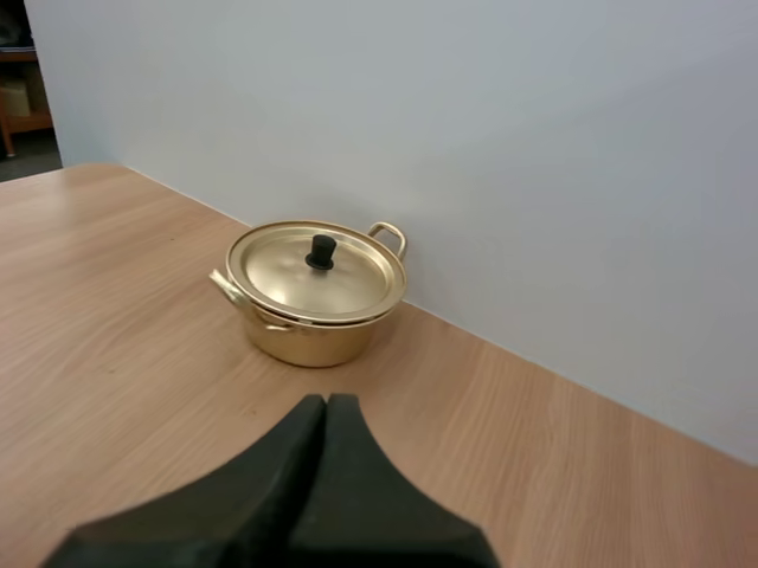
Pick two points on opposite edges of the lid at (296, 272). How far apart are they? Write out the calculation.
Actual span: about 16.3 cm
Edge pixels: (229, 272), (404, 272)
Apparent span = 404 - 229 = 175 px
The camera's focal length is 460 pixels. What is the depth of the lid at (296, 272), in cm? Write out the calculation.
Depth = focal length * actual span / apparent span = 460 * 16.3 / 175 = 42.8 cm
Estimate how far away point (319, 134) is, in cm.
50.4
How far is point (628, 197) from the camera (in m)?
0.395
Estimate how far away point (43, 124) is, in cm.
195.7
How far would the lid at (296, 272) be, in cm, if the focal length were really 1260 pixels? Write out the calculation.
Depth = focal length * actual span / apparent span = 1260 * 16.3 / 175 = 117.4 cm
